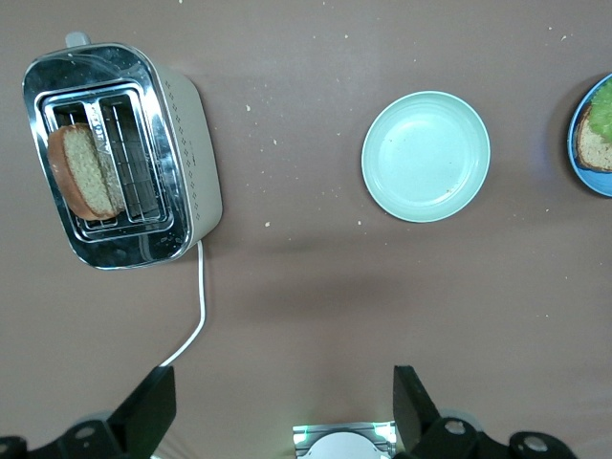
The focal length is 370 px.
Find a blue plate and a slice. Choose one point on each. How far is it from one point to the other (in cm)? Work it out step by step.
Blue plate: at (426, 157), depth ≈ 58.3 cm
Slice: at (86, 177), depth ≈ 39.0 cm
Difference across the image ≈ 42.5 cm
Depth difference = 58.3 - 39.0 = 19.3 cm
Distance = √(difference across the image² + depth difference²) = √(42.5² + 19.3²) = 46.7 cm
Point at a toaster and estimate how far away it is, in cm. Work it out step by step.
Pixel: (141, 109)
Edges: (98, 44), (153, 263)
Size in pixels = √((153 - 98)² + (263 - 44)²) = 226 px
Real size ≈ 24.3 cm
Distance = focal length · real size / size in pixels = 370 · 24.3 / 226 = 39.8 cm
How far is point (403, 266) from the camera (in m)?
0.630
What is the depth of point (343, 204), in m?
0.606
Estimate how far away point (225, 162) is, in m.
0.590
